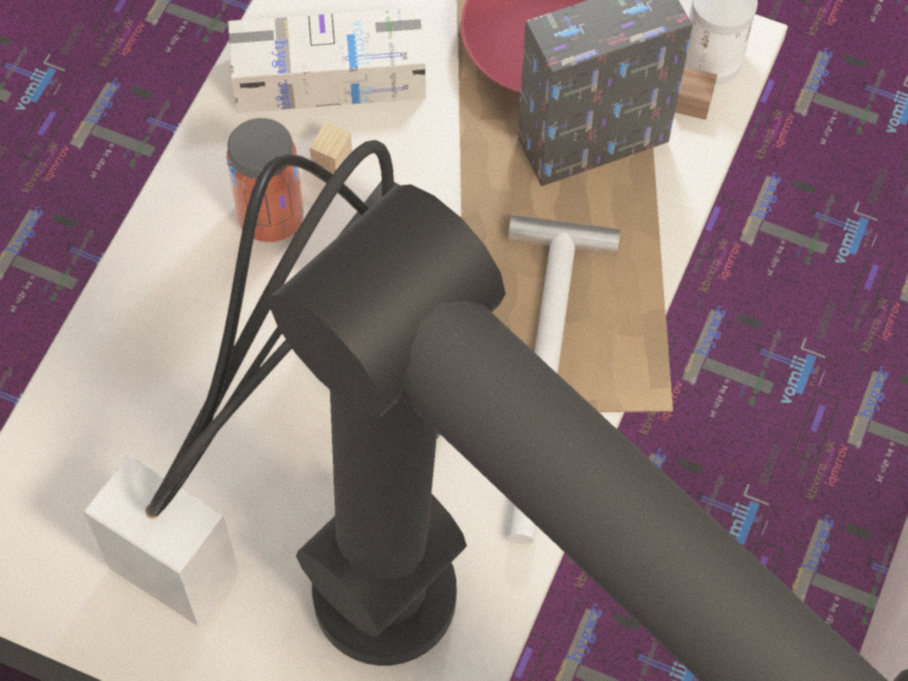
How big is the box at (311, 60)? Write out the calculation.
Physical span ≈ 19.8 cm
Endpoints: (230, 67), (424, 52)
Apparent span = √((424 - 230)² + (67 - 52)²) = 195 px
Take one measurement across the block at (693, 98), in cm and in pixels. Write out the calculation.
Physical span ≈ 4.7 cm
Endpoints: (690, 115), (700, 71)
Apparent span = √((700 - 690)² + (115 - 71)²) = 45 px
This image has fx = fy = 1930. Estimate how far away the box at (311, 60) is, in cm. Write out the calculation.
Depth = focal length × physical span / apparent span = 1930 × 19.8 / 195 = 196.0 cm
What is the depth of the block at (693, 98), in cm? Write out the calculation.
Depth = focal length × physical span / apparent span = 1930 × 4.7 / 45 = 201.6 cm
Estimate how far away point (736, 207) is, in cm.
288.9
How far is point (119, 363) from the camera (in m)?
1.889
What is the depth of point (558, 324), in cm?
188.2
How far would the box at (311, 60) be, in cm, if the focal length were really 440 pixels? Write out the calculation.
Depth = focal length × physical span / apparent span = 440 × 19.8 / 195 = 44.7 cm
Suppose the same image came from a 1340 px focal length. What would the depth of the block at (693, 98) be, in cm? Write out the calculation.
Depth = focal length × physical span / apparent span = 1340 × 4.7 / 45 = 140.0 cm
